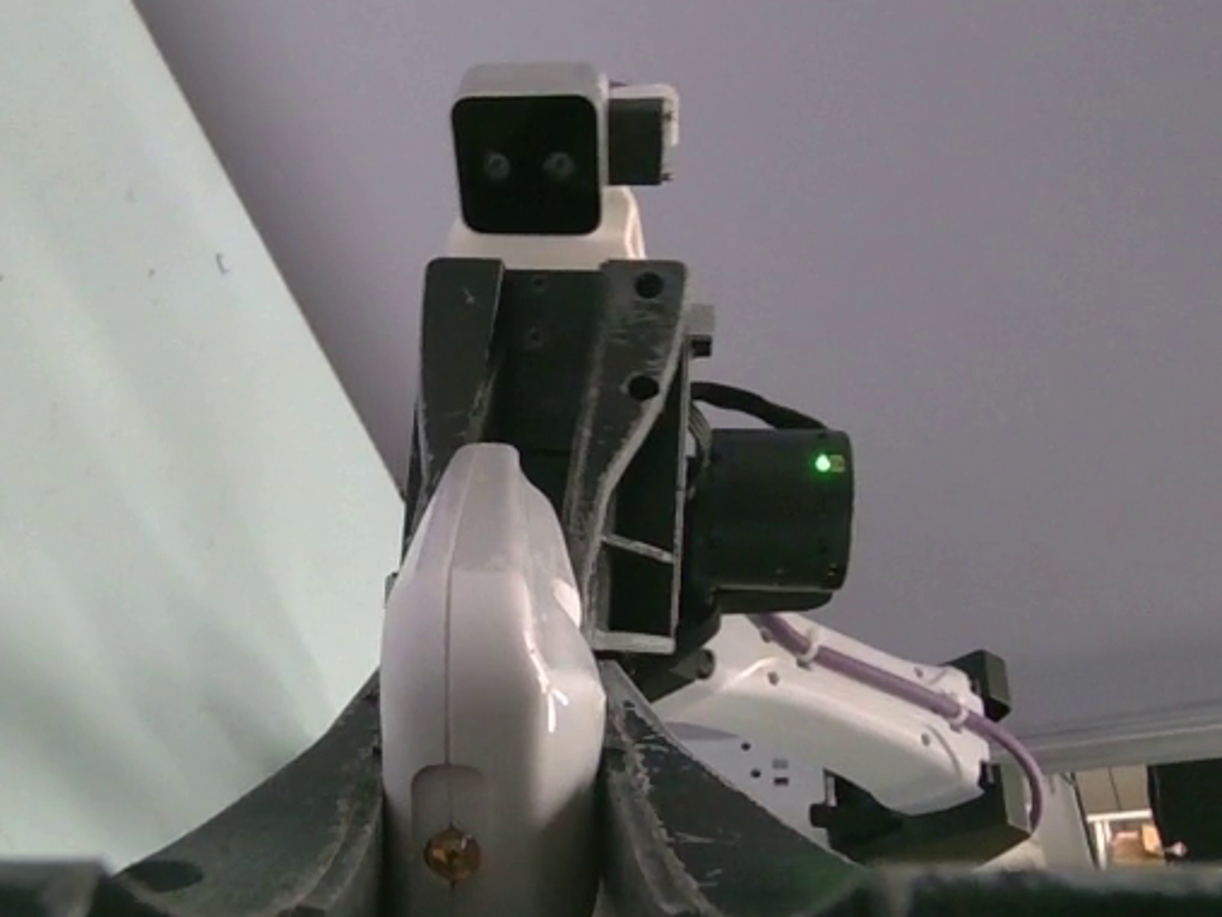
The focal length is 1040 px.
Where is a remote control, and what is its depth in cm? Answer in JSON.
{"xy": [489, 687], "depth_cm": 9.9}
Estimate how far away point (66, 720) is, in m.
0.568
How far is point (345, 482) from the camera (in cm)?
81.9
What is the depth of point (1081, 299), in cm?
67.5
